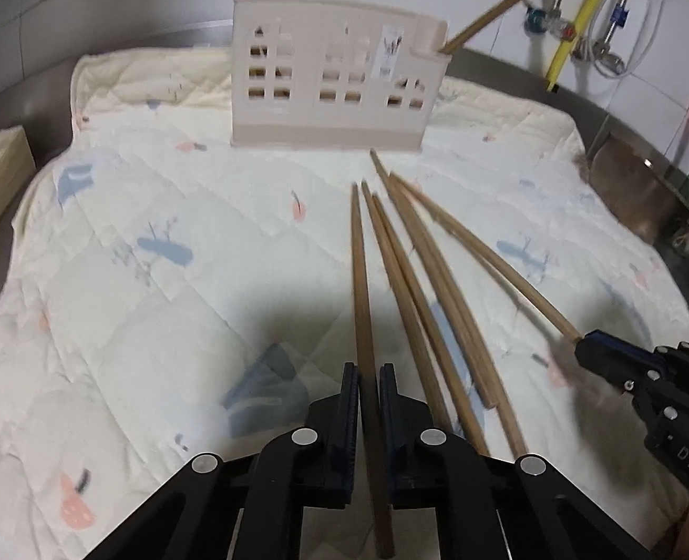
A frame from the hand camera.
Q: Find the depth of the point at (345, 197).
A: 23.5 cm
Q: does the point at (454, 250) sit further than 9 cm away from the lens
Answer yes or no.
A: Yes
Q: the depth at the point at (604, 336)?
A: 13.2 cm
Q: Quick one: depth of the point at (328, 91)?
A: 24.1 cm
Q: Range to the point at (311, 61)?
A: 21.8 cm
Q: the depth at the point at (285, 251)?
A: 19.2 cm
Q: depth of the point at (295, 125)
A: 26.3 cm
